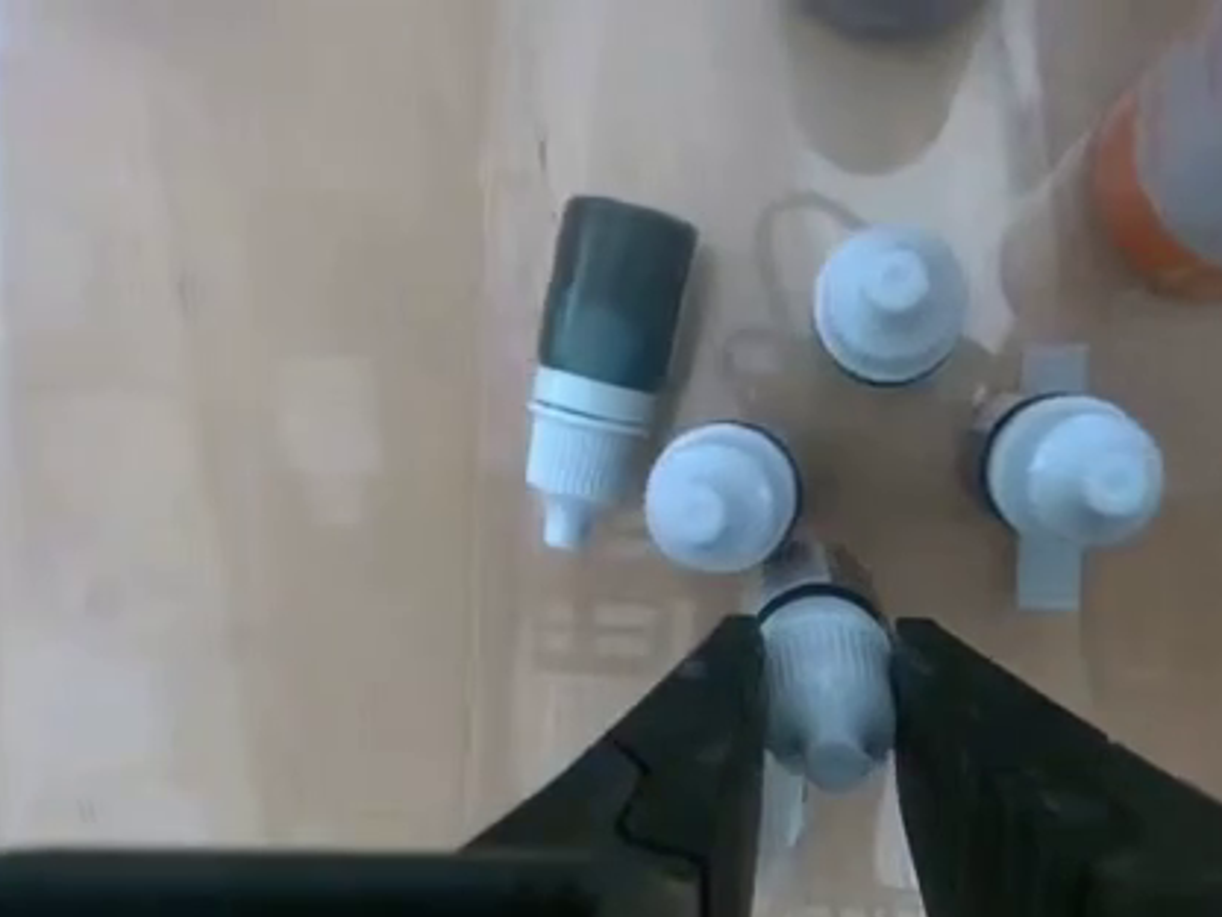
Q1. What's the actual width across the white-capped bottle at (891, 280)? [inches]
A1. 0.7 inches

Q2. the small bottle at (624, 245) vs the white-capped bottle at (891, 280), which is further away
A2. the small bottle

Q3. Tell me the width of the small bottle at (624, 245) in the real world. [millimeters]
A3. 17 millimeters

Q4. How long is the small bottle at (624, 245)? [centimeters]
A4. 5.0 centimeters

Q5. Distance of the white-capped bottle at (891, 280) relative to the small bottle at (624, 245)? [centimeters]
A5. 4.1 centimeters

